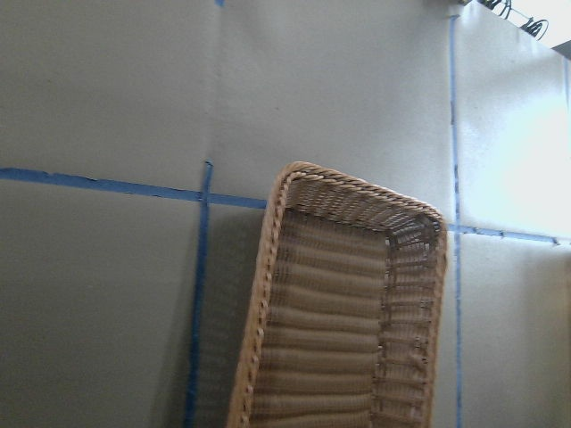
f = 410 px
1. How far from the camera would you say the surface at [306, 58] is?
49.3 cm
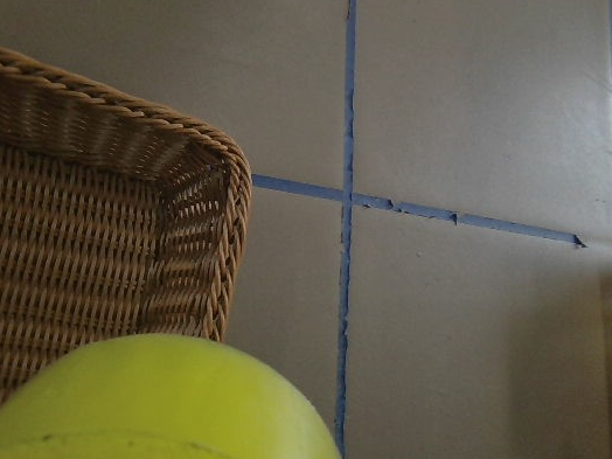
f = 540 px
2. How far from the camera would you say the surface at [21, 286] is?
32.7 cm
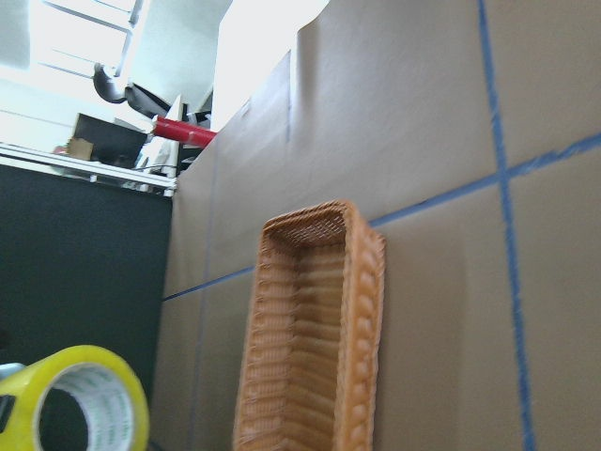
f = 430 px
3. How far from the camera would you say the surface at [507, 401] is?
34.4 cm
